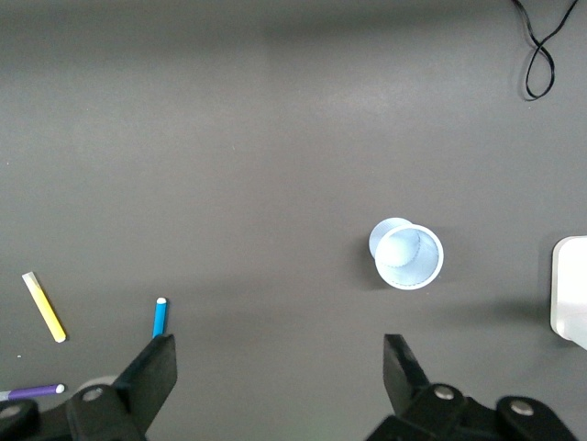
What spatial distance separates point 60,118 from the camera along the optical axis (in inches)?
21.97

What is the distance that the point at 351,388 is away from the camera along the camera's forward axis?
2.011 ft

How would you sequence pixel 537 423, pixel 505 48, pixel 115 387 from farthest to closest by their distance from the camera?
pixel 505 48, pixel 115 387, pixel 537 423

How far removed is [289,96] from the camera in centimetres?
53.8

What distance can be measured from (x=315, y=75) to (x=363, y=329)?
16.24 inches

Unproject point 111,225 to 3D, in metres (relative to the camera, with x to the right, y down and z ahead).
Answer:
(-0.305, 0.006, 0.583)

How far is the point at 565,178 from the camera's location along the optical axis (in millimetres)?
540

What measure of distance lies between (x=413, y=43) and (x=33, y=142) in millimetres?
612

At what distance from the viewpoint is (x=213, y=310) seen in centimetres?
60.0

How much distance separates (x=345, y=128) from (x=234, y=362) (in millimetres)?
434

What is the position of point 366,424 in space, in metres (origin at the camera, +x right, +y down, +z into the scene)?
(0.125, 0.357, 0.623)

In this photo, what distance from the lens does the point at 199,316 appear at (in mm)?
603

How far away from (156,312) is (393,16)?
0.596 meters

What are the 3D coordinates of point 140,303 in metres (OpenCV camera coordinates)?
(-0.265, 0.140, 0.604)

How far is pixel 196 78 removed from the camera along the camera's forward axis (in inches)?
21.23

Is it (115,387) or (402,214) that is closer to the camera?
(115,387)

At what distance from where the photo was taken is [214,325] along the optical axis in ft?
1.985

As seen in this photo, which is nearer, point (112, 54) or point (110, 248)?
point (112, 54)

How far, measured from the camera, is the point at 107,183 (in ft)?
1.876

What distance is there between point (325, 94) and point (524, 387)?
59.0 centimetres

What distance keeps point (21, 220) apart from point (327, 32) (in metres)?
0.581

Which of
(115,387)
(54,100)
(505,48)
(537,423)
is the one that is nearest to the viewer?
(537,423)
